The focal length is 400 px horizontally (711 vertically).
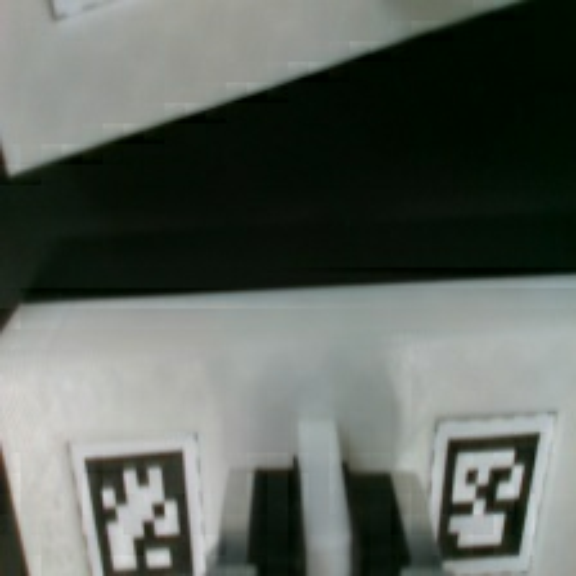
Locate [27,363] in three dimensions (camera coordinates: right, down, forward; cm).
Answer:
(-4.3, 0.7, 6.6)

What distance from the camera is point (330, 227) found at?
0.085 m

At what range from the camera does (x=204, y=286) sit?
8.7cm

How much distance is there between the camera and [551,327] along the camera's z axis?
0.226ft

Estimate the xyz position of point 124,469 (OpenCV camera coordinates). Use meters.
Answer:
(-0.029, 0.018, 0.070)

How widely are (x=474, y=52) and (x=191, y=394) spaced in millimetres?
63

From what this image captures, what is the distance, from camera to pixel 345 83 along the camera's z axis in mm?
78

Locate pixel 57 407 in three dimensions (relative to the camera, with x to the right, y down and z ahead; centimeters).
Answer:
(-3.9, 1.2, 6.7)

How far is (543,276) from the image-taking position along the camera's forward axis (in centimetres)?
8.9

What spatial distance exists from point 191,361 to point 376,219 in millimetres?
41

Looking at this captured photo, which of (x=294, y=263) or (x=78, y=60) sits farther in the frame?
(x=294, y=263)

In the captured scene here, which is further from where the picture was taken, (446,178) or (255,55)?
(446,178)

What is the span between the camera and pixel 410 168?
8.2 cm

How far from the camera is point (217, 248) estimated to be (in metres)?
0.085

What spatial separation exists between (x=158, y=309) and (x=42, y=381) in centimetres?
1.9

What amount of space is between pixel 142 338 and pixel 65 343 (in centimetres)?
1.3

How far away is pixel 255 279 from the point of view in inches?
3.44

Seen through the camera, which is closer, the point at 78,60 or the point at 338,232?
the point at 78,60

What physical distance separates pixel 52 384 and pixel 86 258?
23 mm

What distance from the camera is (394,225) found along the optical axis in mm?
85

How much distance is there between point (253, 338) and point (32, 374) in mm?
36
